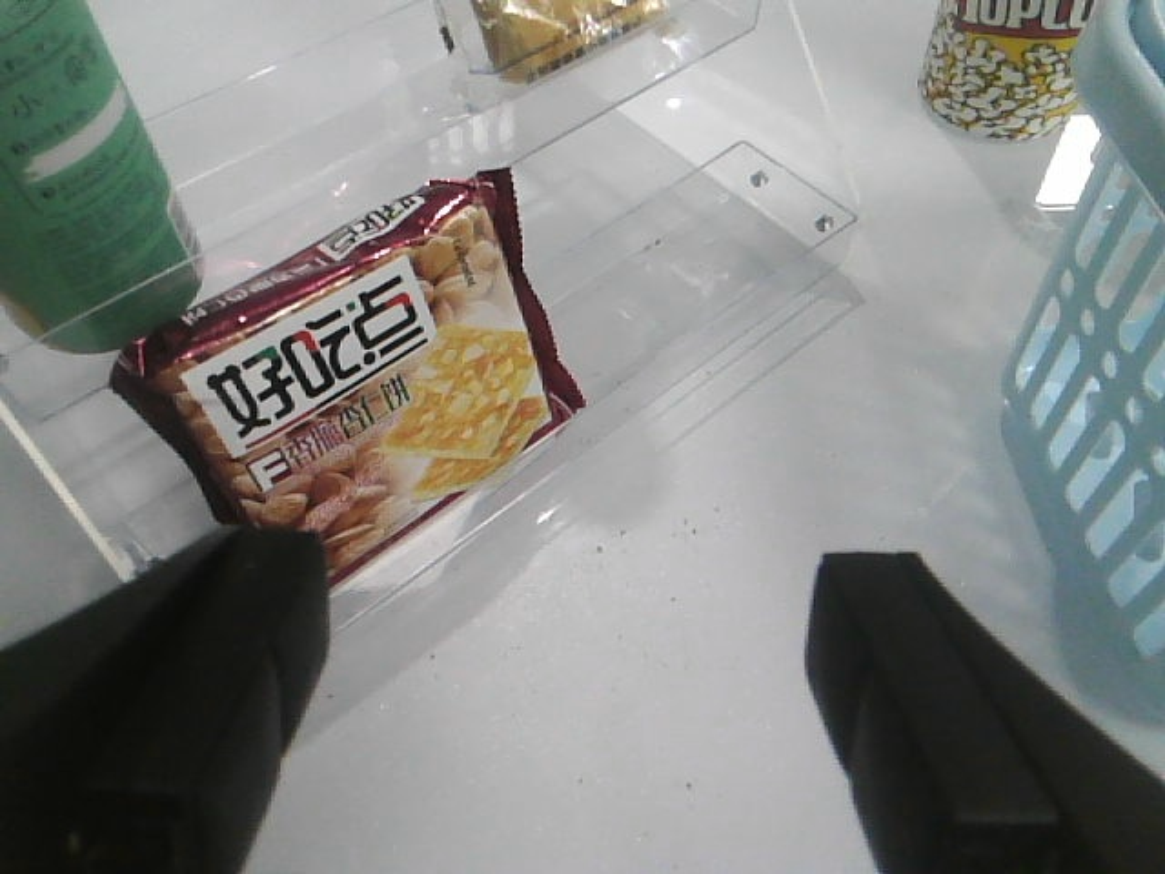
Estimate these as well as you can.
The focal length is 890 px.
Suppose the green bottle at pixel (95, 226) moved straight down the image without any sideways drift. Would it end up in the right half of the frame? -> No.
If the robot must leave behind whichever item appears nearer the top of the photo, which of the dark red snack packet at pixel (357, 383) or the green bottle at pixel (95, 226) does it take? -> The dark red snack packet.
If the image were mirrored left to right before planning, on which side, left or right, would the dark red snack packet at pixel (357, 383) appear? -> Right.
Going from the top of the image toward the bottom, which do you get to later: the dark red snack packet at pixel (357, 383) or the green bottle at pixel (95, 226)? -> The dark red snack packet.
